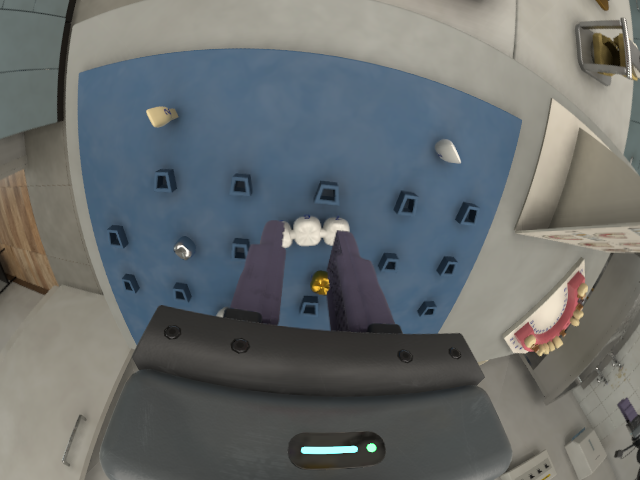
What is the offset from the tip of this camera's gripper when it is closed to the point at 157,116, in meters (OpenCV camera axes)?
(-0.121, -0.101, 0.006)

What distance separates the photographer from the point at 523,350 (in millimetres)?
439

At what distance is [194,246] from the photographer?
0.252 m

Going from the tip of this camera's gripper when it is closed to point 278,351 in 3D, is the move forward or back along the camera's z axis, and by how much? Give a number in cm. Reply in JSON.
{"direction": "back", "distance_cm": 9.6}

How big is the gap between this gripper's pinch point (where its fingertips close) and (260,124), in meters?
0.125

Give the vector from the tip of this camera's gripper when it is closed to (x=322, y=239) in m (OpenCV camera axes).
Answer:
(0.010, -0.004, 0.111)

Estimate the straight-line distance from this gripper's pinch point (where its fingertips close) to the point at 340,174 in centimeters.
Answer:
10.6

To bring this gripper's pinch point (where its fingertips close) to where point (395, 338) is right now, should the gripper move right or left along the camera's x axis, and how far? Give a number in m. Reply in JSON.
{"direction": "right", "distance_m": 0.030}

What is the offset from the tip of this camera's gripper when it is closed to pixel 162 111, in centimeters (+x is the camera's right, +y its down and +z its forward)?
(-12.0, -10.8, 1.0)

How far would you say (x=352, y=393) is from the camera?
0.169 feet

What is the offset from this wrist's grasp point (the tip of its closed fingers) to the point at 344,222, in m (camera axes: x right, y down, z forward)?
(0.031, -0.020, 0.089)

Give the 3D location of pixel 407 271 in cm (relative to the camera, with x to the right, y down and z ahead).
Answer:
(10.4, 3.7, 29.3)

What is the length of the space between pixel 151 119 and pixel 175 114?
0.123ft

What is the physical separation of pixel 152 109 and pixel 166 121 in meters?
0.017

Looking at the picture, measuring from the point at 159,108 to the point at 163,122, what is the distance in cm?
1.3

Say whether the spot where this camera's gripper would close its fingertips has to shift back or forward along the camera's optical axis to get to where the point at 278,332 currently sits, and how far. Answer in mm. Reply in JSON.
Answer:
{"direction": "back", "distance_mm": 90}

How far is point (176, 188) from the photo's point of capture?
0.736 feet

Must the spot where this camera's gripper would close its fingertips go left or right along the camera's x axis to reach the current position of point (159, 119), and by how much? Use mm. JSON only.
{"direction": "left", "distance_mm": 119}

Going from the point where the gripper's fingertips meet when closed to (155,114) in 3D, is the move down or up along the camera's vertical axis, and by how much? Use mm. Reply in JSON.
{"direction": "up", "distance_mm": 103}

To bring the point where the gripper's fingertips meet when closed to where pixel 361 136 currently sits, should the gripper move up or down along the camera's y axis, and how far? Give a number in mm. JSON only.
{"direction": "up", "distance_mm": 97}
